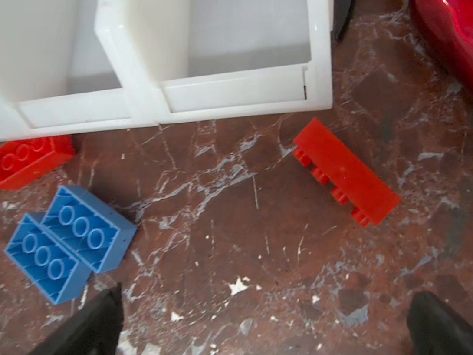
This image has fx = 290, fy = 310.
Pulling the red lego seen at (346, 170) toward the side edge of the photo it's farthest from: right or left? Left
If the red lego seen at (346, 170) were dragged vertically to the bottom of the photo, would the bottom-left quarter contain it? No
